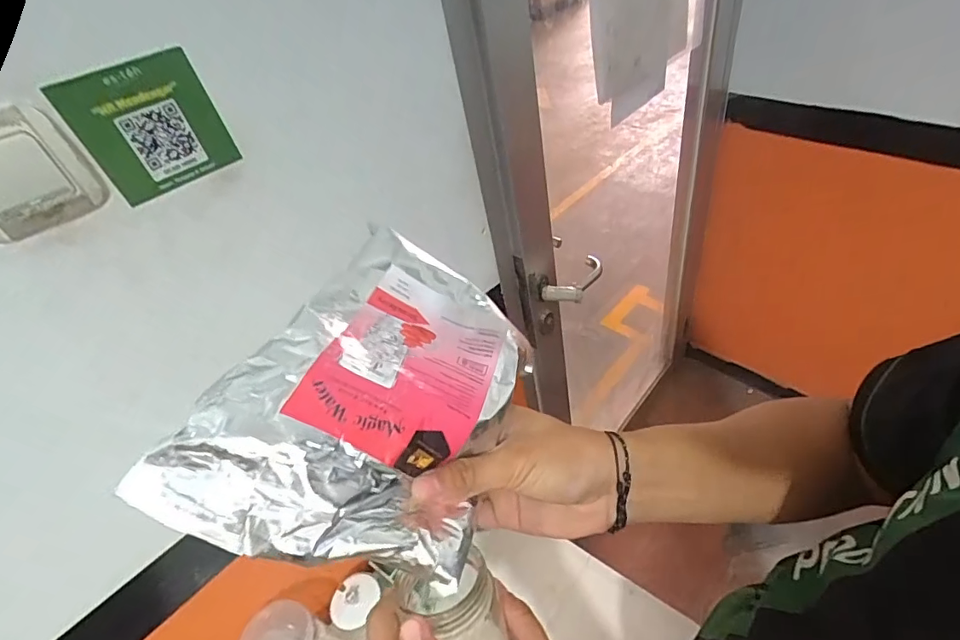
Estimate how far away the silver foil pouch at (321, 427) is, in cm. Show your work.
Edges: (487, 295), (235, 555)
Physical size ≈ 23.8 cm
Size in pixels = √((487 − 235)² + (555 − 295)²) = 362 px
Focal length ≈ 490 px
Distance from the camera = focal length × physical size / size in pixels = 490 × 23.8 / 362 = 32.2 cm
